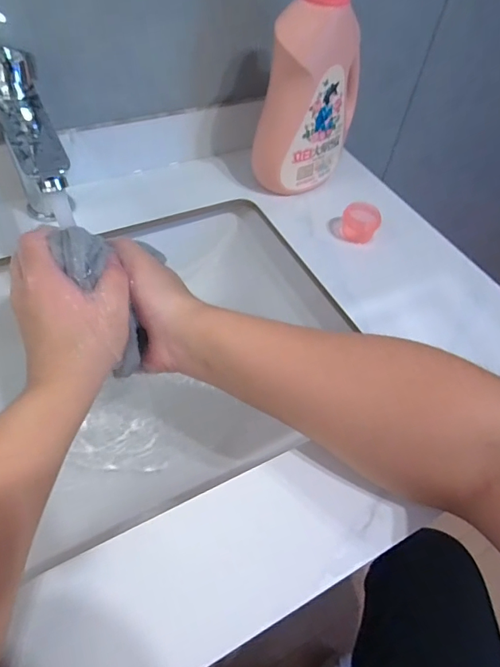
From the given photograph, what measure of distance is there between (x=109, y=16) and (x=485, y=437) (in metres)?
0.517

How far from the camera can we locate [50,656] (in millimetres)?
250

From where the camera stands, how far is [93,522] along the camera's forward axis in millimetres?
373

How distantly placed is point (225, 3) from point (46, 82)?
0.211m

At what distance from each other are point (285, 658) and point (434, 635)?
44.2 centimetres

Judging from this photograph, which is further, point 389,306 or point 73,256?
point 389,306

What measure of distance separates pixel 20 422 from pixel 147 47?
41.9cm

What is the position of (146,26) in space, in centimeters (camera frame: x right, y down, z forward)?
(-11.1, -32.9, 46.3)

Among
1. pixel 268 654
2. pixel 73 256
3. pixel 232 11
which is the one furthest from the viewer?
pixel 268 654

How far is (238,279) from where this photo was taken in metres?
0.535

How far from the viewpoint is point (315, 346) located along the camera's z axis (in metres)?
0.313

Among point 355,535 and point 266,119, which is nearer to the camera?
point 355,535

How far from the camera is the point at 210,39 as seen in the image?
487 millimetres

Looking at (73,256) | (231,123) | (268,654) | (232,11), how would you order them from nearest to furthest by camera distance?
(73,256) → (232,11) → (231,123) → (268,654)

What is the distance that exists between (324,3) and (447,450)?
40.8 centimetres

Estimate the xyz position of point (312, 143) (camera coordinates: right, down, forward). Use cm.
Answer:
(7.1, -21.6, 49.1)

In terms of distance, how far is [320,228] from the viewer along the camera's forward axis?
50.4 centimetres

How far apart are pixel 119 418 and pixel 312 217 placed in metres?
0.319

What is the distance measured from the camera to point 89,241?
346mm

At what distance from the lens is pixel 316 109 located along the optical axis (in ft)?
1.514

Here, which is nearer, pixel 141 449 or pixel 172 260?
pixel 141 449

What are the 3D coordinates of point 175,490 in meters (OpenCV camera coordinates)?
(-0.068, 0.144, 0.397)

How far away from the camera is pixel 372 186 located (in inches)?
21.97
